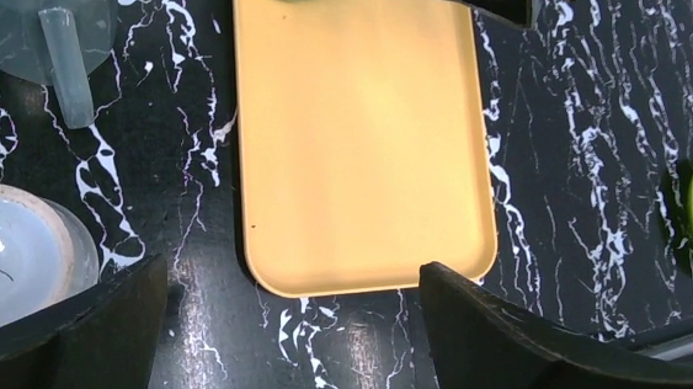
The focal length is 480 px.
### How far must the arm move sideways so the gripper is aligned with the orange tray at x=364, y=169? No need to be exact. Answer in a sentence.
Compared with the fingertips, the orange tray sits off to the side by 5 cm to the right.

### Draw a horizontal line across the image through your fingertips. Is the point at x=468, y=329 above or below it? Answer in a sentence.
The point at x=468, y=329 appears below the fingertips in the image.

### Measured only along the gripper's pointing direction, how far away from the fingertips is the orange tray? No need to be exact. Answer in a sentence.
For the fingertips to be even with the orange tray, the arm must advance 19 cm.

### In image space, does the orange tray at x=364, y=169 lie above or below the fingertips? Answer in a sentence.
In the 2D image, the orange tray at x=364, y=169 is above the fingertips.

